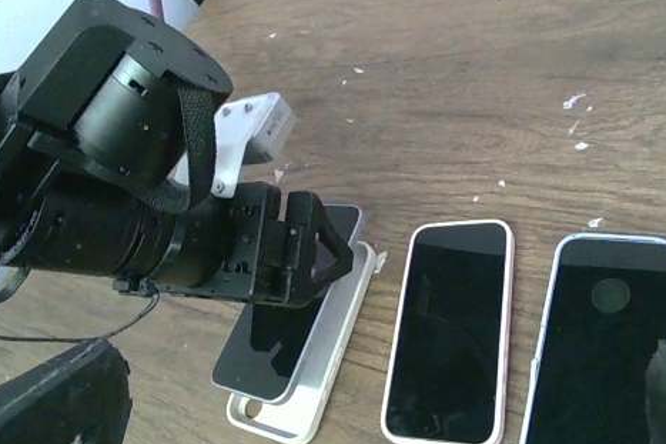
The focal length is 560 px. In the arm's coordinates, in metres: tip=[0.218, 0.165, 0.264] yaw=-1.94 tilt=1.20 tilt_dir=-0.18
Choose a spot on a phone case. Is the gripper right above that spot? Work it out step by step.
Phone case: pixel (280, 421)
Where the gripper would land: below the image
Gap right in the image ≈ -0.197 m
Gap up in the image ≈ 0.086 m
Image right, in the arm's axes = (cos(yaw), sin(yaw)) = (cos(-1.94), sin(-1.94)) = (-0.361, -0.933)
Image up, in the arm's axes = (-sin(yaw), cos(yaw)) = (0.933, -0.361)
Move = gap right × image right + gap up × image up = -0.197 × (-0.361, -0.933) + 0.086 × (0.933, -0.361) = (0.151, 0.153) m
Target = tip + move = (0.218, 0.165) + (0.151, 0.153) = (0.369, 0.318) m
Length of the move = √(0.151² + 0.153²) = 0.215 m
Lined up (within 0.02 m)? 0.215 ≥ 0.02, so no
